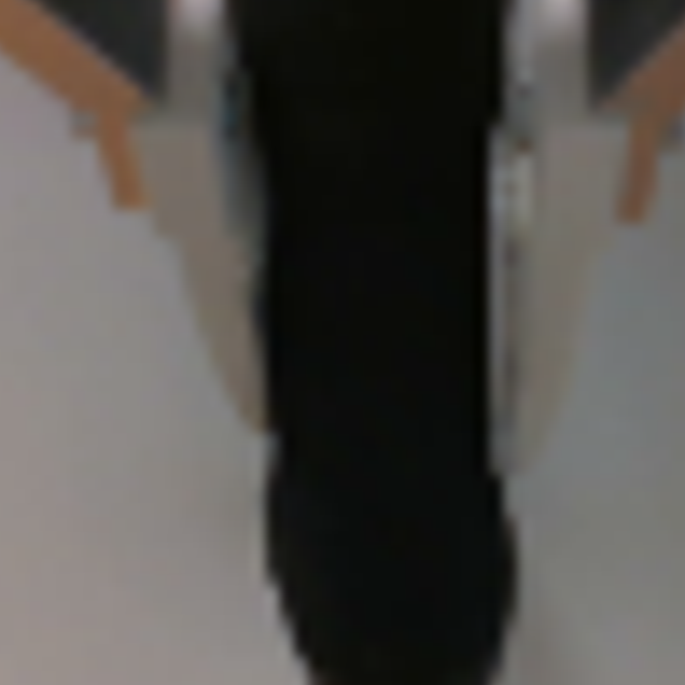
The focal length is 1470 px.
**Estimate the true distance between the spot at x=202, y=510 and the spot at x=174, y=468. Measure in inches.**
0.4 inches

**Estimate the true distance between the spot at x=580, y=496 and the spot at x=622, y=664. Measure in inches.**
1.6 inches

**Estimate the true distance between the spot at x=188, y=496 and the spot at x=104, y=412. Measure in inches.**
1.0 inches

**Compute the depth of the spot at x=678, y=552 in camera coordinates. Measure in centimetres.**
32.4 centimetres

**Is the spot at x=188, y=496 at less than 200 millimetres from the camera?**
nope

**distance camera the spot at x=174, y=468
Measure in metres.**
0.329 metres

